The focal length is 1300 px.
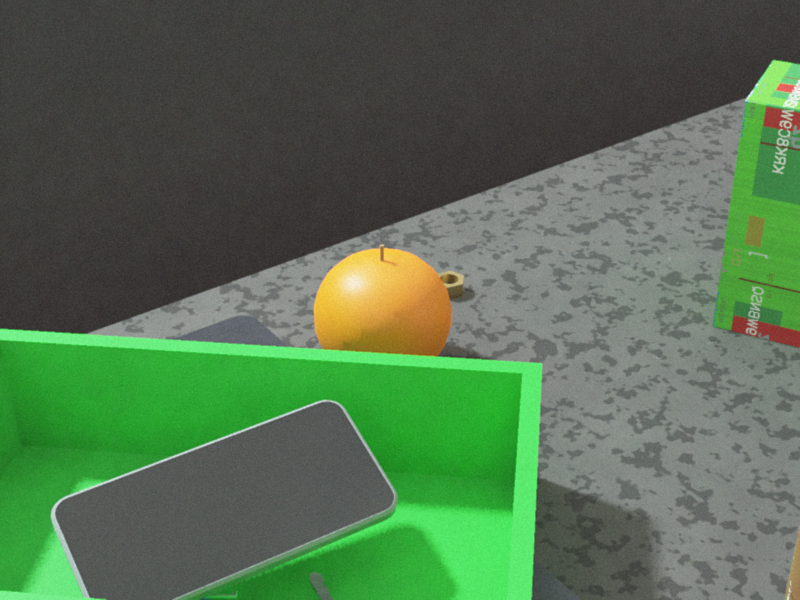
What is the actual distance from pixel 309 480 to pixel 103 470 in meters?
0.146

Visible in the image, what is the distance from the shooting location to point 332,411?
2.167 feet

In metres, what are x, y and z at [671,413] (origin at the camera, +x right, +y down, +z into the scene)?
(0.160, 0.067, 0.763)

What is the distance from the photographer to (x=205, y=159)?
116.8cm

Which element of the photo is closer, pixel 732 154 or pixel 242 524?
pixel 242 524

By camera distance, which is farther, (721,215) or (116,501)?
(721,215)

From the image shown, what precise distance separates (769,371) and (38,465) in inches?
17.26

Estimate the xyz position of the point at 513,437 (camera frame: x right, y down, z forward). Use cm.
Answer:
(6.1, 7.3, 69.1)

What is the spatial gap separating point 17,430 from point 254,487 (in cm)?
17.8

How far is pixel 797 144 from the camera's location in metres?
0.756

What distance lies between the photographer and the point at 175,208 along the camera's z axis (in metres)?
1.171

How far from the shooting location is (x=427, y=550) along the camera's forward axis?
2.168ft

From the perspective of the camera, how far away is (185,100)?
1.129 meters

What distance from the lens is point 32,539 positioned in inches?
26.35

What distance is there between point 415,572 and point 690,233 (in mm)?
407

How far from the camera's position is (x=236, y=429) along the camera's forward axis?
2.332ft

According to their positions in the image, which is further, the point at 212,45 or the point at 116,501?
the point at 212,45

